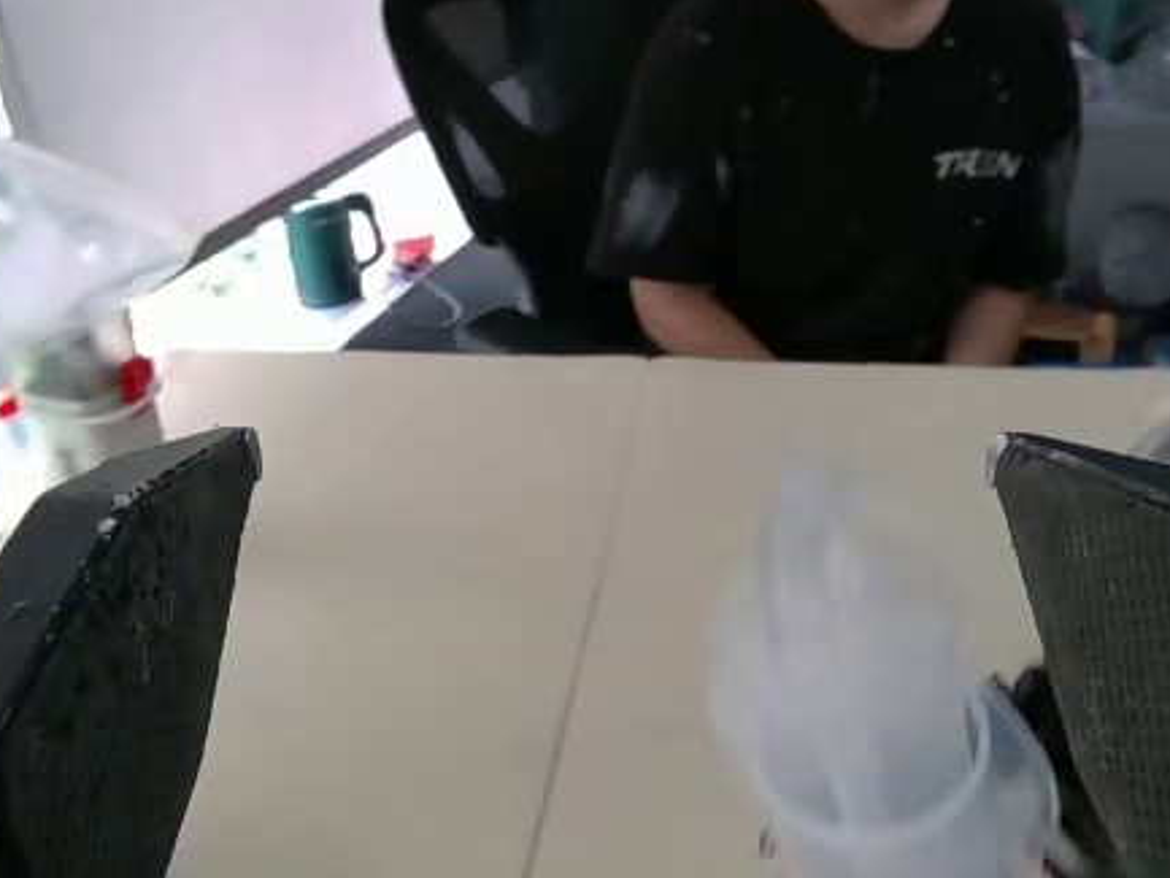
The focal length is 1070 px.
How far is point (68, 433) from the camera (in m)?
0.530
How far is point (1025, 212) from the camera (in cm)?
95.7
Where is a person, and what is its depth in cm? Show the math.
Pixel: (874, 87)
Opposite edges: (648, 44), (1067, 53)
Size in the image = sqrt((1067 - 648)^2 + (53 - 44)^2) = 419 px
True size ≈ 36.6 cm
Distance = focal length * true size / size in the image = 1070 * 36.6 / 419 = 93.5 cm
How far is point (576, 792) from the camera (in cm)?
41.5
